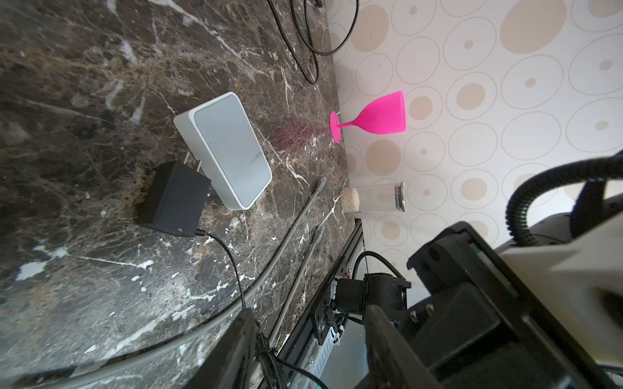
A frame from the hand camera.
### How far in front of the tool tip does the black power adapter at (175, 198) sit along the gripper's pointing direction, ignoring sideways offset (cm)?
Still 8.7 centimeters.

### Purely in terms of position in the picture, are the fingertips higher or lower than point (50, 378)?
In the picture, the fingertips appear higher than point (50, 378).

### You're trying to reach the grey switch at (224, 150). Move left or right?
Looks like left.

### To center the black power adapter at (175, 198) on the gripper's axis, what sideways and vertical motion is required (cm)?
9.9 centimeters to the left and 1.1 centimeters up in the end effector's frame.

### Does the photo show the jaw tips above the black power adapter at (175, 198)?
No.

